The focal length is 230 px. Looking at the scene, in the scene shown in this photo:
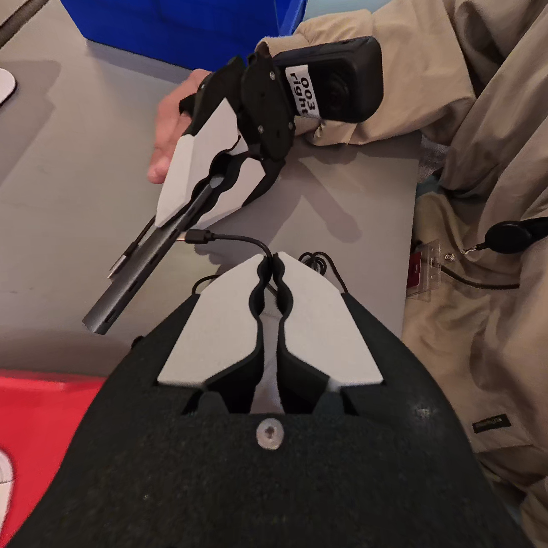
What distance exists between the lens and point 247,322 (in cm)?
8.1

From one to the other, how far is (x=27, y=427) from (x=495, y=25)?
576 millimetres

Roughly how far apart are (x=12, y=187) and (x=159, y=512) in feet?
1.192

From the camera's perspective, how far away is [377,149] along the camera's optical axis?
1.037ft

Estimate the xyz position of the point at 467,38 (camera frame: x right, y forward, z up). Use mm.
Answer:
(219, 260, 267)

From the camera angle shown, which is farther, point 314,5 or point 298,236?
point 314,5

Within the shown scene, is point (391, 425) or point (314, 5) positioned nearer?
point (391, 425)

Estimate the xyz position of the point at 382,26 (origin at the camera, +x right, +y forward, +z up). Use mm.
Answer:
(117, 248, 267)

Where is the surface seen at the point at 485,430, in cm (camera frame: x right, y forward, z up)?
(20.8, 22.6, -15.4)

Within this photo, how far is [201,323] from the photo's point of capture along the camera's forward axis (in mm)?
81

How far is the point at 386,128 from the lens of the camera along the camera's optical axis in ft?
0.924

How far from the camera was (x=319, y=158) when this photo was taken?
0.991ft

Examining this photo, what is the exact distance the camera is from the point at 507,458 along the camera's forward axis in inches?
8.50

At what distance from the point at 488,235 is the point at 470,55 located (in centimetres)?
21.8

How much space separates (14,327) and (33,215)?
0.116m

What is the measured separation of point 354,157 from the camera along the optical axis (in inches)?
12.14

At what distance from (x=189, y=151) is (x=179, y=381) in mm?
147

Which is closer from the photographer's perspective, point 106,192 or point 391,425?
point 391,425

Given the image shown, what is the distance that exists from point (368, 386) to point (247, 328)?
4.0cm

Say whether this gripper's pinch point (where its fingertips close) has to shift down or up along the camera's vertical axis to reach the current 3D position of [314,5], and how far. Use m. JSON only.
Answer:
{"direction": "up", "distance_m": 0.448}

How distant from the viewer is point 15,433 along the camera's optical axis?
0.186m

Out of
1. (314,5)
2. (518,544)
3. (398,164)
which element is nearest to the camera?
(518,544)

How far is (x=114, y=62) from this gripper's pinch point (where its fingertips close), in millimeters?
393

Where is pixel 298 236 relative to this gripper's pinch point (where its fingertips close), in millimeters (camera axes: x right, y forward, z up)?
(30, 124, 33)

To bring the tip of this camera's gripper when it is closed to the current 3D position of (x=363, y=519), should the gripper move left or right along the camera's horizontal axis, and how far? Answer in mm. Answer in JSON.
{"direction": "right", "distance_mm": 17}

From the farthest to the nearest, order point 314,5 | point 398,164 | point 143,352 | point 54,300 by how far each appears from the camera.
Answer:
point 314,5 > point 398,164 > point 54,300 > point 143,352

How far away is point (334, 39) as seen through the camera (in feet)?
0.810
